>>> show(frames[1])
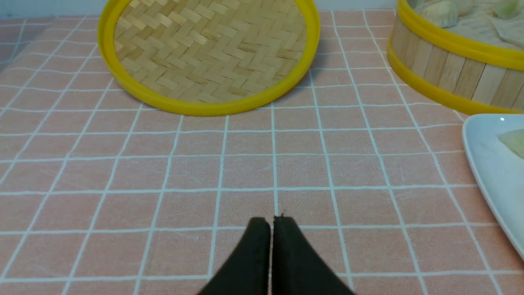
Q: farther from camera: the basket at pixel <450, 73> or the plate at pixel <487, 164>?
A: the basket
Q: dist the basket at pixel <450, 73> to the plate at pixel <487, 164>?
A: 105 millimetres
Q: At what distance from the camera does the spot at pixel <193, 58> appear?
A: 445 millimetres
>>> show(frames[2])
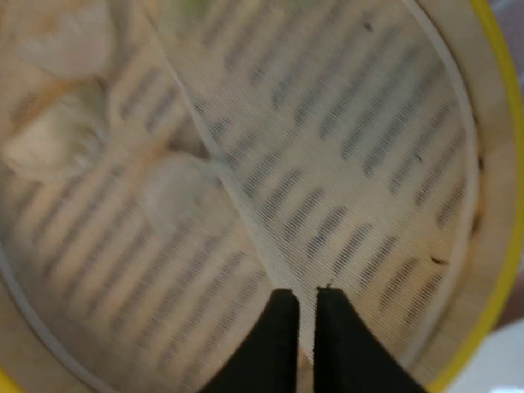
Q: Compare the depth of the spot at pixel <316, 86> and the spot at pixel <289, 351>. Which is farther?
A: the spot at pixel <316, 86>
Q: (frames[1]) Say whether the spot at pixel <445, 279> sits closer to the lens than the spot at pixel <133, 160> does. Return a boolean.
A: true
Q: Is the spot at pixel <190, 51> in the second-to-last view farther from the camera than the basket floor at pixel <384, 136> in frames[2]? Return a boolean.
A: true
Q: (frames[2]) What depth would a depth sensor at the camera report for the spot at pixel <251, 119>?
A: 235 millimetres
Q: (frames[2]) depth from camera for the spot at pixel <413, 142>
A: 228 millimetres
